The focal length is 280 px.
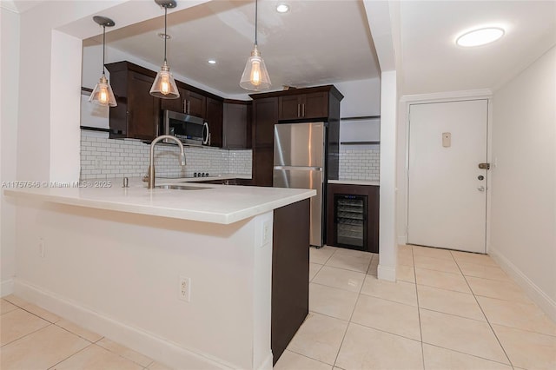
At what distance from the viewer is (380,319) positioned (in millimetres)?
2049

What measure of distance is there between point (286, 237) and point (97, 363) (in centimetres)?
124

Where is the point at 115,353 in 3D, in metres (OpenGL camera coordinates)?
(-0.94, -0.97, -1.64)

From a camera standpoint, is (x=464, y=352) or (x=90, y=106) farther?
(x=90, y=106)

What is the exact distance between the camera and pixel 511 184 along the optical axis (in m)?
2.98

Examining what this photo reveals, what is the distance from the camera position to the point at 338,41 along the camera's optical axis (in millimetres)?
2934

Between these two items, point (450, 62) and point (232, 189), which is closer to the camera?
point (232, 189)

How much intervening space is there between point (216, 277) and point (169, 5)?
1729 millimetres

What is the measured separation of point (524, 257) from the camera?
8.68 ft

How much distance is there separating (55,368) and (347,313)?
1.81 meters

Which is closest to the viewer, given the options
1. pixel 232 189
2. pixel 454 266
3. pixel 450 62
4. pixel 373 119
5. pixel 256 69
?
pixel 256 69

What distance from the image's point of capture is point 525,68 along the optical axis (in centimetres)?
271

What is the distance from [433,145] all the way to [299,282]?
3.05 m

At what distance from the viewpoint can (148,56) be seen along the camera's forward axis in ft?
11.6

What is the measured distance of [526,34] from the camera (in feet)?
7.02

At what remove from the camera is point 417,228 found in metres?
4.05

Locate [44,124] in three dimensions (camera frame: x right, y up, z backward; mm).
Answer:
(-1771, 458, -2148)

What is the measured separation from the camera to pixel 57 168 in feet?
7.12

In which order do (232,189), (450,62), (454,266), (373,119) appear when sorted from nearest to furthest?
(232,189), (450,62), (454,266), (373,119)

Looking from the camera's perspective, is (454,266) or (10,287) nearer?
(10,287)

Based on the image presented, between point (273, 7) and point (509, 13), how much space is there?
1677 mm

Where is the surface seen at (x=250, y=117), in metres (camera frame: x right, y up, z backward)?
(-0.46, 1.14, -4.77)

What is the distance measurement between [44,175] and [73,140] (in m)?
0.34
